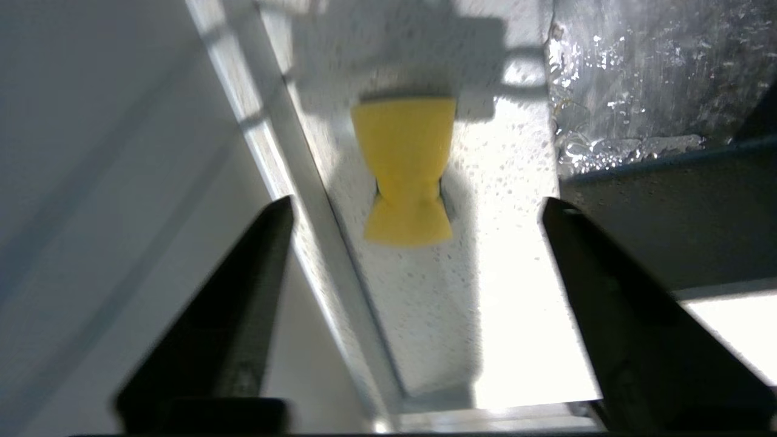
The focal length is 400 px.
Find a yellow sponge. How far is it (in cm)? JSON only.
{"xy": [403, 126], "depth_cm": 22.0}
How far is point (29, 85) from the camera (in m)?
0.13
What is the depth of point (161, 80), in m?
0.18
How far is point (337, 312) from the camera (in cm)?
25.8
